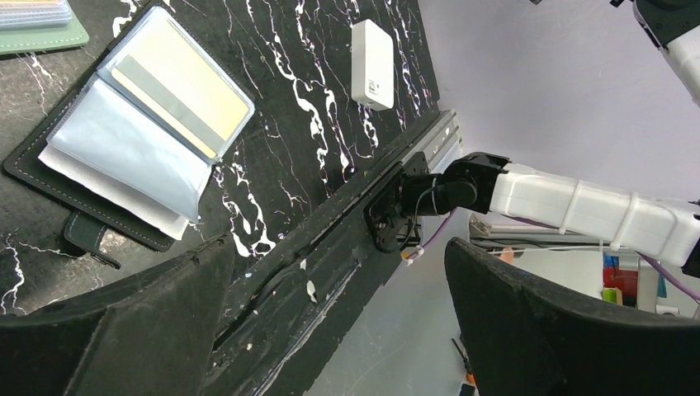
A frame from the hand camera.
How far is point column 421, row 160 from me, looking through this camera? About 60.3 centimetres.
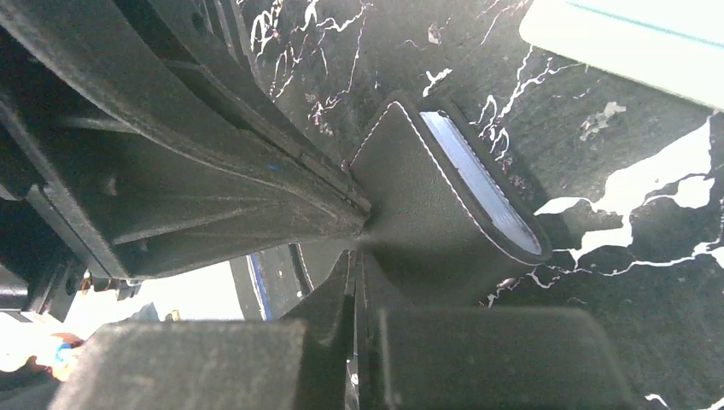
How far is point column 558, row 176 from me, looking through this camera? About 11.6 centimetres.
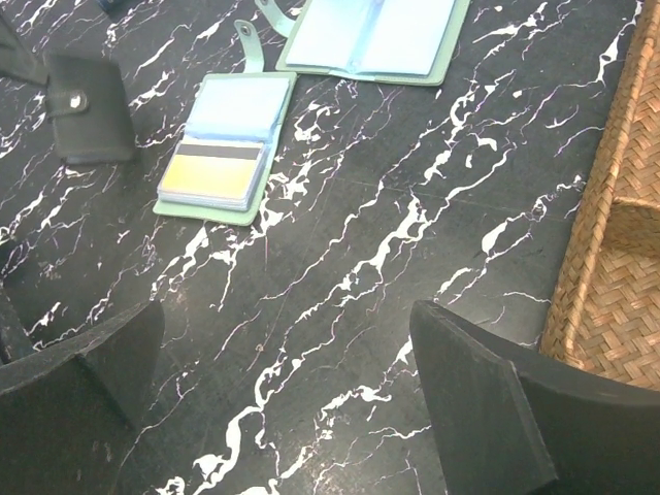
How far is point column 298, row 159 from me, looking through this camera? About 39.0 centimetres.
